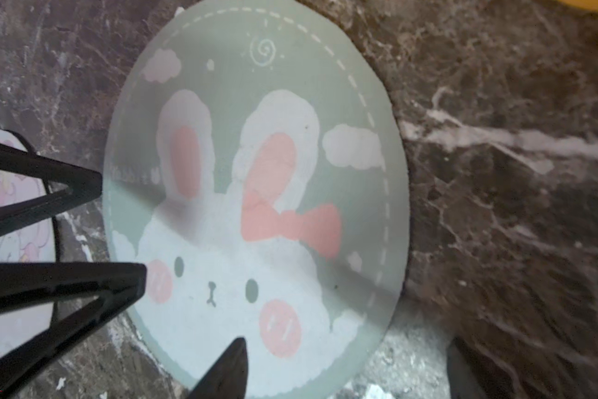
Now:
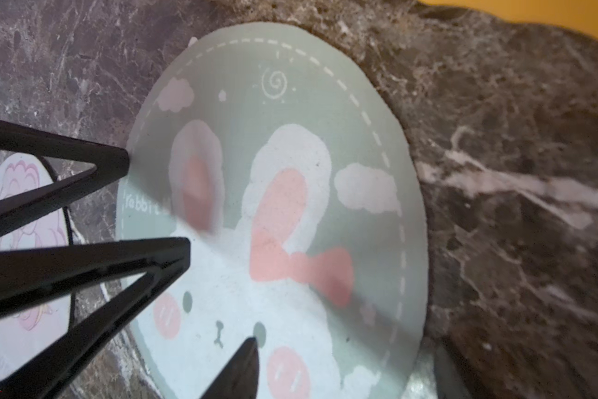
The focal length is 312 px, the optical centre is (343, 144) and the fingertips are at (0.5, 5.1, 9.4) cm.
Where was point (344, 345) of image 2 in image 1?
[333, 292]
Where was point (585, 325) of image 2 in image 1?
[546, 257]
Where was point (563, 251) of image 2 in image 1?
[528, 194]
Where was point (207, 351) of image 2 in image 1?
[200, 311]
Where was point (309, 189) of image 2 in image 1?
[298, 151]
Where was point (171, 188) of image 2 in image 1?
[160, 157]
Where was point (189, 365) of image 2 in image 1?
[182, 326]
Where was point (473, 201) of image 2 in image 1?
[451, 155]
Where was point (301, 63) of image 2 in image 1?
[289, 31]
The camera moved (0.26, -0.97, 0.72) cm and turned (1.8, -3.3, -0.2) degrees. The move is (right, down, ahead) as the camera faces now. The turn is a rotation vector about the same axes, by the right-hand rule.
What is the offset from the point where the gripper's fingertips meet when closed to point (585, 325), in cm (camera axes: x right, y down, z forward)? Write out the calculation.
Match in image 1: (546, 257)
Lens distortion: small
With the camera's turn undone = (546, 257) rotated by (-1.8, 3.3, 0.2) degrees = (575, 274)
Disparity in y = 274 - 325 = -51 px
Pixels from centre = 274 - 144 = 130 px
Depth = (focal length × move down - pixels from centre × move ahead) / disparity = (312 × (-0.97) - 130 × 0.72) / (-51) = (-302.64 - 93.6) / (-51) = -396.24 / (-51) = 7.8 cm
Right of the camera ≈ 6.0 cm
Down from the camera ≈ 4.2 cm
Offset = (right, down, depth) - fingertips = (6.0, 4.2, 7.8) - (0.5, 5.1, 9.4) = (5.5, -0.9, -1.6) cm
Between the fingers? no
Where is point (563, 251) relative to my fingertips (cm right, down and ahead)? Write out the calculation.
Match in image 1: (528, 194)
Lens distortion: small
With the camera's turn undone = (528, 194) rotated by (-1.8, 3.3, 0.2) degrees = (554, 207)
Disparity in y = 207 - 251 = -44 px
Pixels from centre = 207 - 144 = 63 px
Depth = (focal length × move down - pixels from centre × move ahead) / disparity = (312 × (-0.97) - 63 × 0.72) / (-44) = (-302.64 - 45.36) / (-44) = -348 / (-44) = 7.9 cm
Right of the camera ≈ 5.6 cm
Down from the camera ≈ 2.5 cm
Offset = (right, down, depth) - fingertips = (5.6, 2.5, 7.9) - (0.5, 5.1, 9.4) = (5.1, -2.6, -1.5) cm
Between the fingers? no
